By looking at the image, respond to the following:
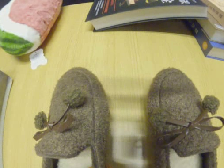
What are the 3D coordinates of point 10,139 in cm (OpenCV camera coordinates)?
(-18.8, 10.8, 19.3)

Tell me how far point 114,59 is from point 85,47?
0.077 metres

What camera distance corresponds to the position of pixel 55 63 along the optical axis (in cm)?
28.1

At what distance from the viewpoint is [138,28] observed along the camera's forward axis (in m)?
0.324

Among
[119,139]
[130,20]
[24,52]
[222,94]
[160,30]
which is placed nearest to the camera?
[119,139]

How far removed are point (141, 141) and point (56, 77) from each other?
0.652 ft

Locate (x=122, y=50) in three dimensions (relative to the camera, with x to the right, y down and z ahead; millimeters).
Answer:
(23, -80, 284)

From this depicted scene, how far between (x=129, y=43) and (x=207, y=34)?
0.184m

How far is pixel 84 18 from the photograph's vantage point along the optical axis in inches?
14.59

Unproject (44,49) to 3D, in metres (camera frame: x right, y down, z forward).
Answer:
(-0.159, -0.102, 0.309)

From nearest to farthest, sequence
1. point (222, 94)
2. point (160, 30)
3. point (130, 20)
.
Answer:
point (222, 94)
point (130, 20)
point (160, 30)

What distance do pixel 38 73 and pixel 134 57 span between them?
198 mm

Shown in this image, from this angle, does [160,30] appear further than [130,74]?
Yes

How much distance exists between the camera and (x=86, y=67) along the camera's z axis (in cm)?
26.5

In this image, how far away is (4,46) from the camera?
224mm

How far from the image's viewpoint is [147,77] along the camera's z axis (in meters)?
0.241

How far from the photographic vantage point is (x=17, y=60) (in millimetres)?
303

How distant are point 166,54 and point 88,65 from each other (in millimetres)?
157

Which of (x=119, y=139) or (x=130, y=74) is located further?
(x=130, y=74)

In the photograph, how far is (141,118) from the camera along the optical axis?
0.199 m

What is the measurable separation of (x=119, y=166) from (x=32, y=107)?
7.40 inches

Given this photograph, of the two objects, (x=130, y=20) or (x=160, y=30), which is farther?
(x=160, y=30)

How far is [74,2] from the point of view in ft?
1.713
